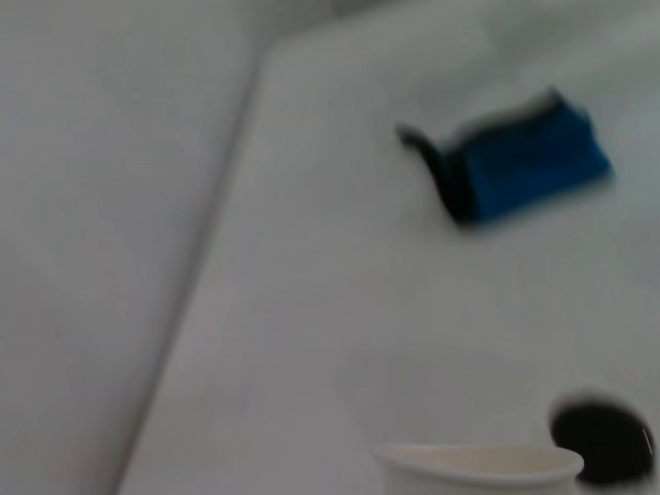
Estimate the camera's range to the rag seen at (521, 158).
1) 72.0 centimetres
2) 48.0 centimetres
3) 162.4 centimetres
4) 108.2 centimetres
2)
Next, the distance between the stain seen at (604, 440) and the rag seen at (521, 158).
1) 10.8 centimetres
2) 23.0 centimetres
2)
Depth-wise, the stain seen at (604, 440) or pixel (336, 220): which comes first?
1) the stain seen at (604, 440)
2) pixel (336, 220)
1)
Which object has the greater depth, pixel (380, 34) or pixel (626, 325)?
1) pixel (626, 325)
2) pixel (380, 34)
2)
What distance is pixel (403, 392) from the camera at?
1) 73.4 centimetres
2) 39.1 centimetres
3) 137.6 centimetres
2)
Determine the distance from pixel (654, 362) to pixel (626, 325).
2.9 centimetres
